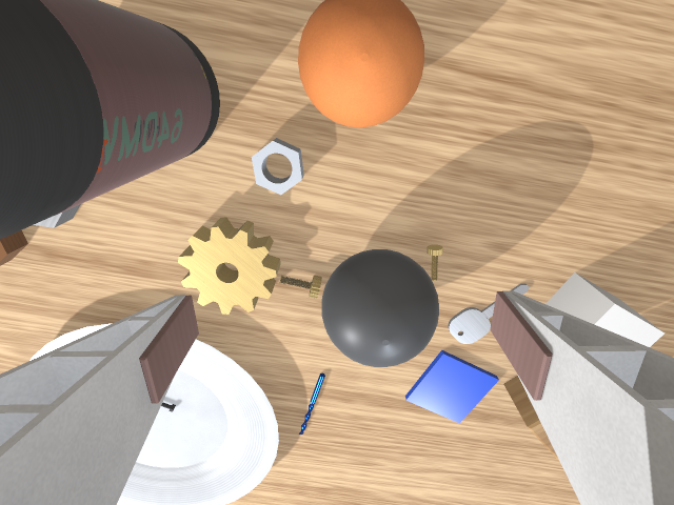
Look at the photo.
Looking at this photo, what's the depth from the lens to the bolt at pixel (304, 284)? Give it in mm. About 241 mm.
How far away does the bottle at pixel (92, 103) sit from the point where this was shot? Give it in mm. Depth: 100 mm.
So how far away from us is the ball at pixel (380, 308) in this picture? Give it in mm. The ball at pixel (380, 308) sits about 185 mm away.
